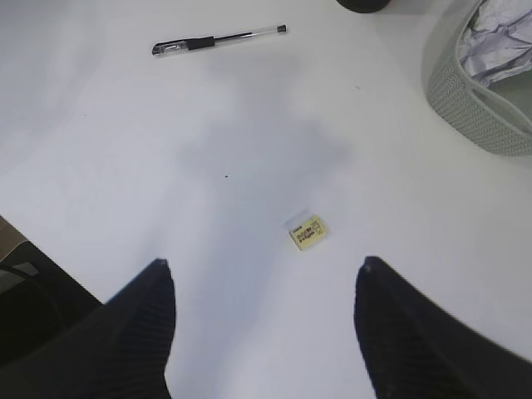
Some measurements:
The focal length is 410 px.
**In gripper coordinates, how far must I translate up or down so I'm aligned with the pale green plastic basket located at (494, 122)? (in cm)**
down 3.5

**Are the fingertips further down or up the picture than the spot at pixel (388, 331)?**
Up.

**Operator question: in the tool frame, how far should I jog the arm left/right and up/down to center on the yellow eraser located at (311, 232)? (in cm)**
right 5.2 and down 14.1

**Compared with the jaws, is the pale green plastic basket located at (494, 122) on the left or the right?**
right

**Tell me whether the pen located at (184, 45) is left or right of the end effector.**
left

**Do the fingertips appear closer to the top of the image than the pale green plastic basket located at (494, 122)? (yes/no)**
No.

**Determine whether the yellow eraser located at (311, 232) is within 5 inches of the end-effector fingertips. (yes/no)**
No.

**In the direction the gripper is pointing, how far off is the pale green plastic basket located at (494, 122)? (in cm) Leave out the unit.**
26.9

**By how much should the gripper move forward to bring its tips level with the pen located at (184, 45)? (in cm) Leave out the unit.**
37.5

